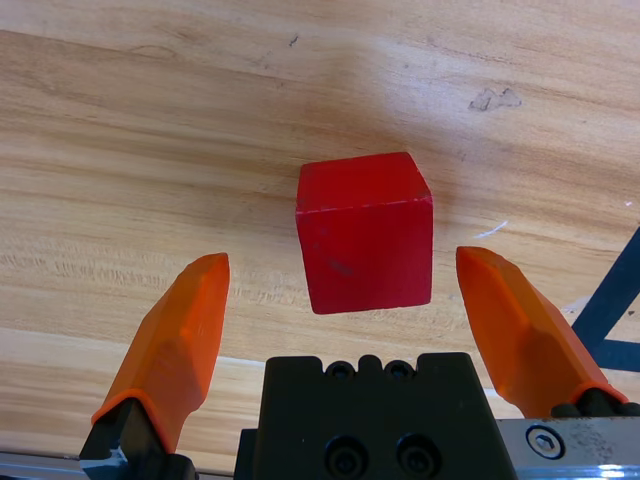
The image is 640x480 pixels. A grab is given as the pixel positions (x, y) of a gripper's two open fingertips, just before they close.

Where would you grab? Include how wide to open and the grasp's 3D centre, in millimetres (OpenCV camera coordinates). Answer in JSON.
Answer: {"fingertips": [[278, 225], [446, 206]], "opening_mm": 62, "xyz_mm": [16, -10, 146]}

